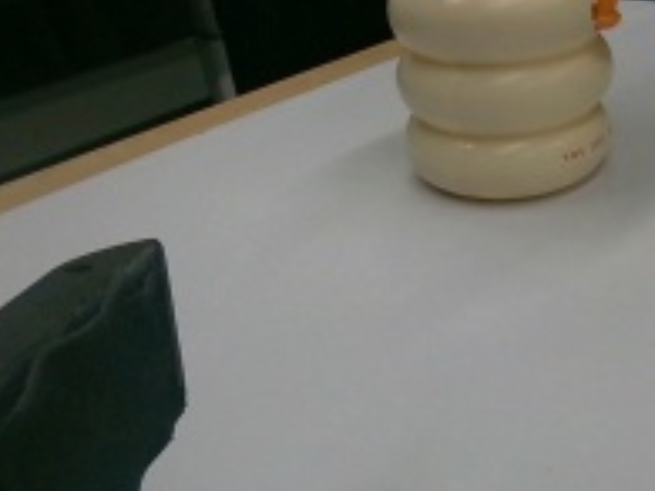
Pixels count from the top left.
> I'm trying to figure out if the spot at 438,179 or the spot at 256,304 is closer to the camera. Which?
The spot at 256,304.
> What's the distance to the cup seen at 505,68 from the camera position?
Approximately 12 inches.
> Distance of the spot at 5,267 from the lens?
Approximately 15 inches.
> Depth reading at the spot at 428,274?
Approximately 12 inches.
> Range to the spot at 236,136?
Approximately 19 inches.
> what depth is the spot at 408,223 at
Approximately 14 inches.
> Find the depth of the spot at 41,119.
Approximately 73 inches.
